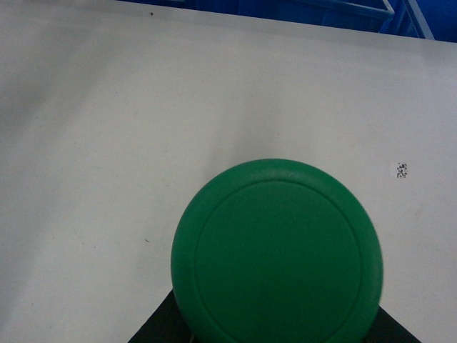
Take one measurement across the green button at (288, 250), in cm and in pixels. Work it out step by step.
Actual size: about 4.8 cm
Edge pixels: (172, 250), (380, 250)
Apparent size = 380 - 172 = 208 px
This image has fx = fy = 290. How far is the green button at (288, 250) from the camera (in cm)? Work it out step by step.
Distance = focal length * actual size / apparent size = 290 * 4.8 / 208 = 6.7 cm
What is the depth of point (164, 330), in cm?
6.3
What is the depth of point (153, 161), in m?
0.29
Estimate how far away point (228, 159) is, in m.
0.29
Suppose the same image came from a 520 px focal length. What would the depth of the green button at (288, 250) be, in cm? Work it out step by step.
Distance = focal length * actual size / apparent size = 520 * 4.8 / 208 = 12.0 cm
